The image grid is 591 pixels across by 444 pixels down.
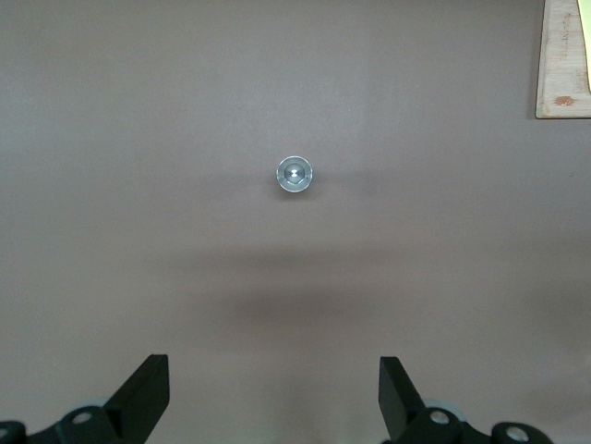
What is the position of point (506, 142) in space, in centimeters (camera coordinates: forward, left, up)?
(58.6, -34.3, 13.7)

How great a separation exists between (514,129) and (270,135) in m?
0.401

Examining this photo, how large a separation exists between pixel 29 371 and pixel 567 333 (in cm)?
98.4

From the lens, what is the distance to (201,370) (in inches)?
25.64

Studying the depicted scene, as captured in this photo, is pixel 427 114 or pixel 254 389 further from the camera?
pixel 254 389

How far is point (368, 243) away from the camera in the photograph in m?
0.614

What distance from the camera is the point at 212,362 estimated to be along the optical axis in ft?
2.128

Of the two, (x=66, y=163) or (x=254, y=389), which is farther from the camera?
(x=254, y=389)

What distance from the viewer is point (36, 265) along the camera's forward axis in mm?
613

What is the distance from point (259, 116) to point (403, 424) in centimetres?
52.8

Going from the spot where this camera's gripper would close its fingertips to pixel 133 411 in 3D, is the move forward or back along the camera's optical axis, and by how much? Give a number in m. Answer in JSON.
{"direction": "back", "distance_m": 0.047}

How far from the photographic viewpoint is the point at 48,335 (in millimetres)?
635

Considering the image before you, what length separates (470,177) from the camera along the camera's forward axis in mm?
595

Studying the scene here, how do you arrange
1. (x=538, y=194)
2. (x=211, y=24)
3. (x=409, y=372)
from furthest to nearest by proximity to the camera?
(x=409, y=372)
(x=538, y=194)
(x=211, y=24)

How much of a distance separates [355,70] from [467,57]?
0.590 feet

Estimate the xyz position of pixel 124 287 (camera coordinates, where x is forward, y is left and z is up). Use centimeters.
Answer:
(62.2, 30.5, -10.7)

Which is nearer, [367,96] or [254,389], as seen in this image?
[367,96]

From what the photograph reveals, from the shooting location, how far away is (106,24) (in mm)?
548

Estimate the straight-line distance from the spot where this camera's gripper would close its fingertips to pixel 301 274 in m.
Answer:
0.458

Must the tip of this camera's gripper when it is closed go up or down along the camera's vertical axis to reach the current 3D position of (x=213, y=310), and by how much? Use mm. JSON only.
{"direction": "down", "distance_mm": 87}

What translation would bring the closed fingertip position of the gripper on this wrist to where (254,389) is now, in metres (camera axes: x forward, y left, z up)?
(0.495, 0.071, -0.241)

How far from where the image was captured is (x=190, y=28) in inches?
21.67

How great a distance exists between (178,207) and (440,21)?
1.684 ft

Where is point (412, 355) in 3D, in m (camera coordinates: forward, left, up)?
(0.652, -0.208, -0.237)

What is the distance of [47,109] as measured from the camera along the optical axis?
0.569 m

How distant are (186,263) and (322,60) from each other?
1.319 feet

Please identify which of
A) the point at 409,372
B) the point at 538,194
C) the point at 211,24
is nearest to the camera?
the point at 211,24
